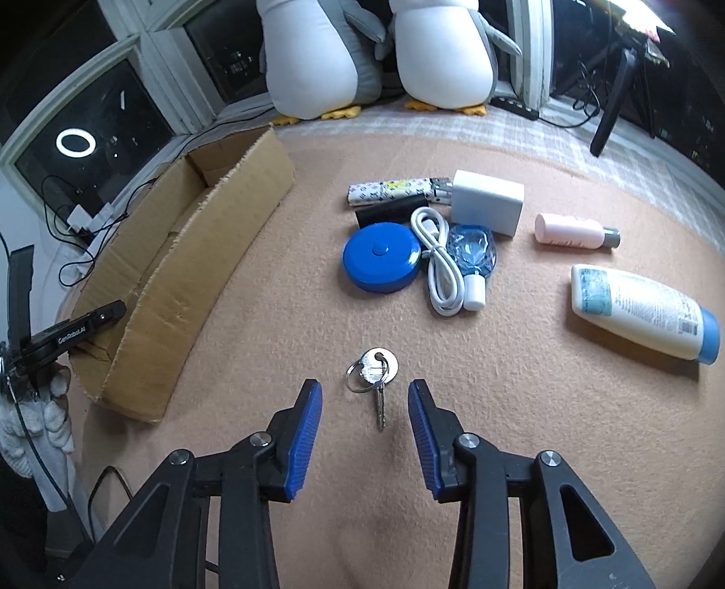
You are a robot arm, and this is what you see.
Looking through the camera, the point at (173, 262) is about 14.7 centimetres away.
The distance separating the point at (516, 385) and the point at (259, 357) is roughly 15.3 centimetres.
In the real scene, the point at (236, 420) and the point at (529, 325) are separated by 18.5 centimetres, point to point.
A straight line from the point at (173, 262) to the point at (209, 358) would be 7.3 centimetres long.
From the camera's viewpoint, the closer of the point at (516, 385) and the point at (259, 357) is the point at (516, 385).
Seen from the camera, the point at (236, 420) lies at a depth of 15.4 centimetres.
